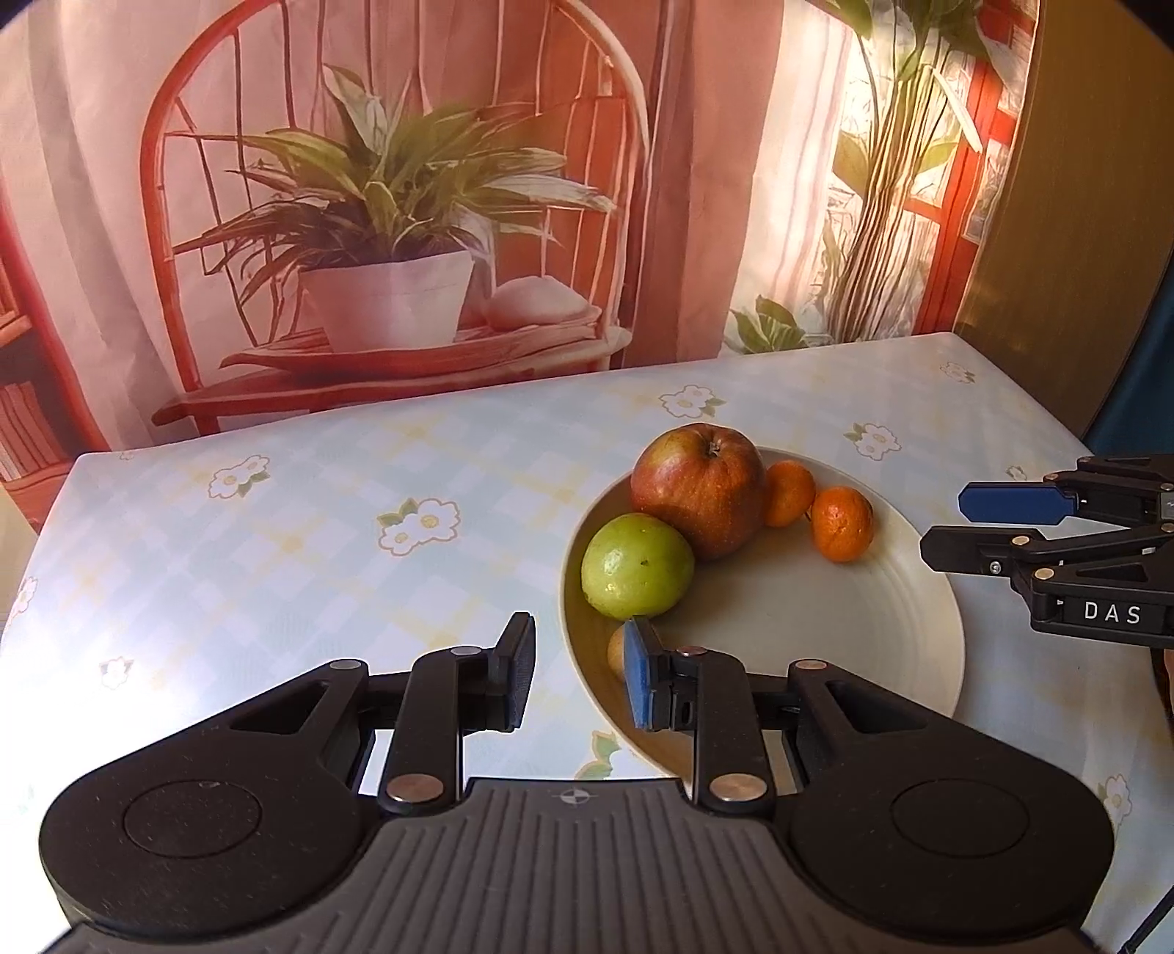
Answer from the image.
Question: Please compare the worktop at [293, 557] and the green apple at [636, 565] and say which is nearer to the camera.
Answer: green apple

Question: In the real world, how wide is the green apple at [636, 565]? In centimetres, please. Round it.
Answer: 5

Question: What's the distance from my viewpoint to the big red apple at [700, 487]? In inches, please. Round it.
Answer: 9

